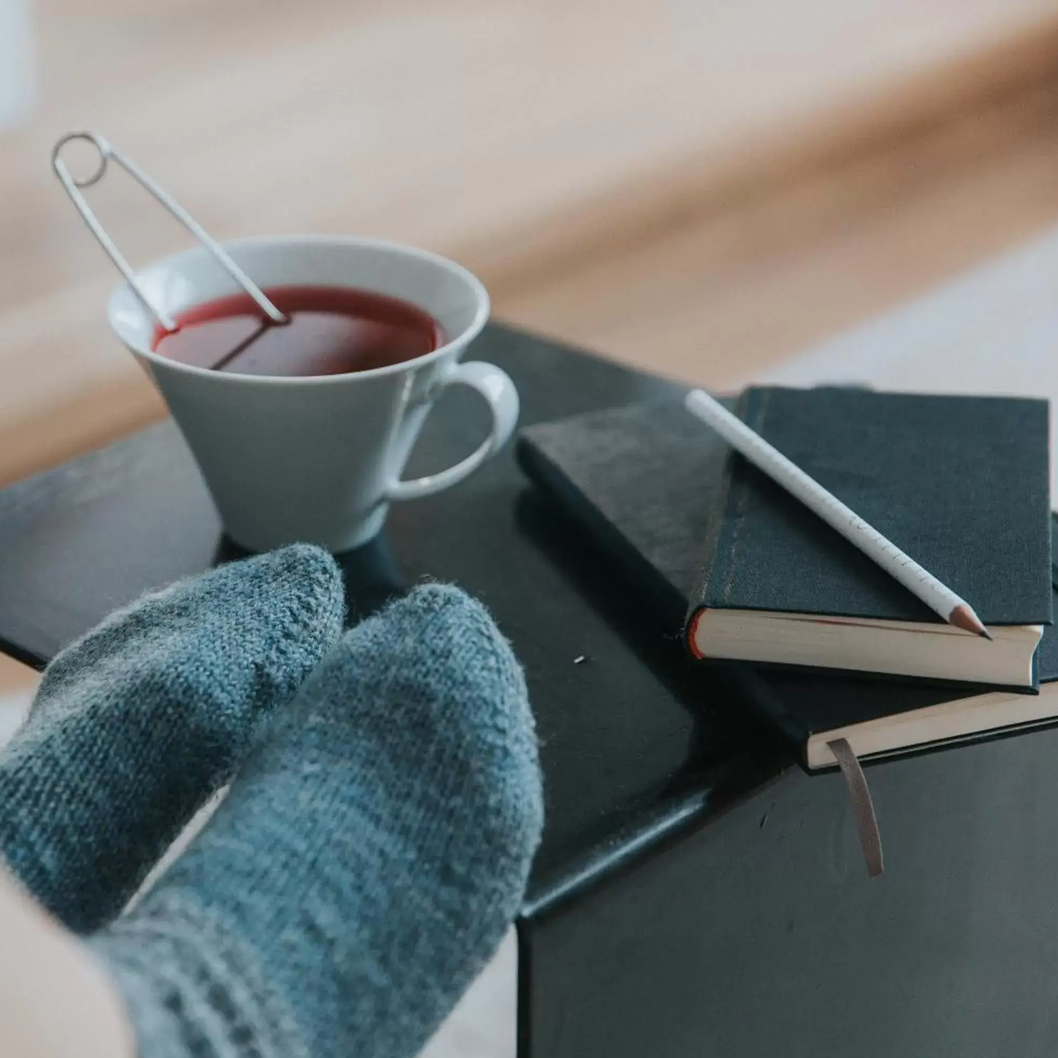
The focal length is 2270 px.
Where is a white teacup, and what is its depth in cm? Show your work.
Location: (319, 417)
Endpoints: (153, 378), (518, 407)
Apparent size = sqrt((518 - 153)^2 + (407 - 378)^2) = 366 px
Real size ≈ 10.6 cm
Distance = focal length * real size / apparent size = 2270 * 10.6 / 366 = 65.7 cm
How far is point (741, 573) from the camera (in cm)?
58.7
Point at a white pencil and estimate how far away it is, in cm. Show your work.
Location: (837, 515)
Endpoints: (689, 393), (990, 639)
Apparent size = sqrt((990 - 689)^2 + (639 - 393)^2) = 389 px
Real size ≈ 10.3 cm
Distance = focal length * real size / apparent size = 2270 * 10.3 / 389 = 60.1 cm
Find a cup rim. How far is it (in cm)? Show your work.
Location: (318, 378)
Endpoints: (109, 321), (491, 302)
Apparent size = sqrt((491 - 109)^2 + (321 - 302)^2) = 382 px
Real size ≈ 10.9 cm
Distance = focal length * real size / apparent size = 2270 * 10.9 / 382 = 64.8 cm
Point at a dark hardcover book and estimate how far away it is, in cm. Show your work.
Location: (907, 499)
Endpoints: (699, 575), (1045, 505)
Apparent size = sqrt((1045 - 699)^2 + (575 - 505)^2) = 353 px
Real size ≈ 9.3 cm
Distance = focal length * real size / apparent size = 2270 * 9.3 / 353 = 59.8 cm
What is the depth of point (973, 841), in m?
0.656
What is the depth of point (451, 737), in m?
0.530
